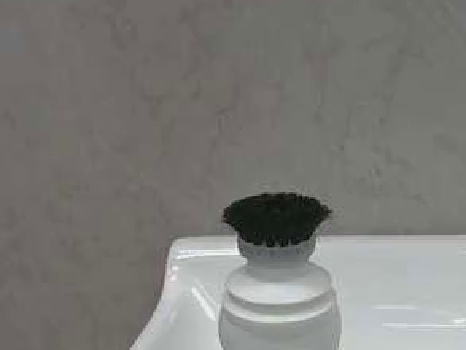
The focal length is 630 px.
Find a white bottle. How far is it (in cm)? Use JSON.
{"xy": [280, 336], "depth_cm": 20.3}
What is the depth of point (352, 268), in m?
0.403
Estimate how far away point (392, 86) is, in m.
0.388
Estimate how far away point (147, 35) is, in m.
0.405
